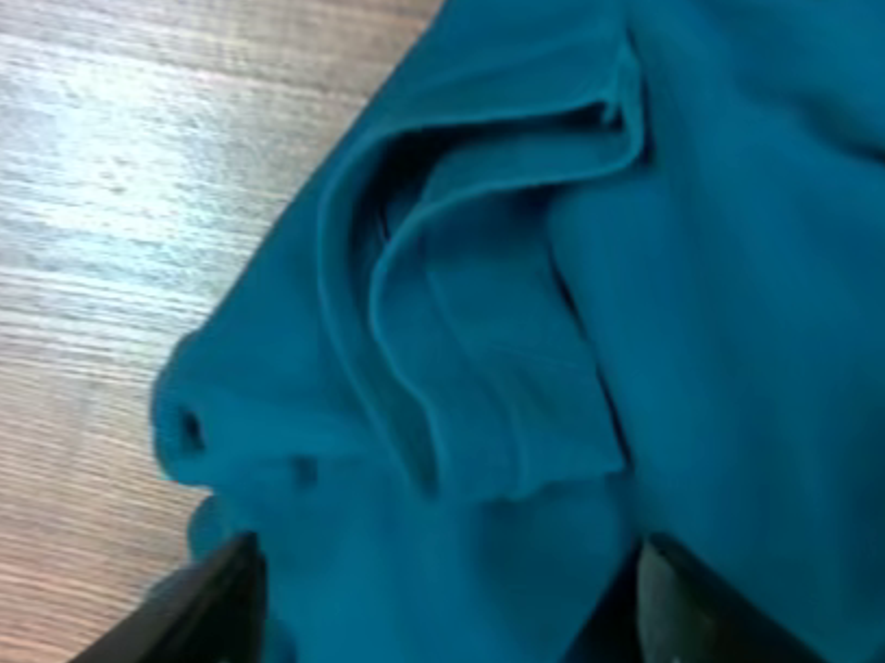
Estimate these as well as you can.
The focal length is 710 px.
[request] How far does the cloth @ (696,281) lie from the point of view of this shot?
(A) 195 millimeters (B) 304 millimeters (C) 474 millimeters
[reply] A
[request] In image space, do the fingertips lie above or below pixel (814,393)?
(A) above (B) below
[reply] B
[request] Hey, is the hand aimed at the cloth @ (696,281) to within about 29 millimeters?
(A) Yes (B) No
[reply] B
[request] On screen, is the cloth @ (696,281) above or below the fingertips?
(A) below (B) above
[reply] B
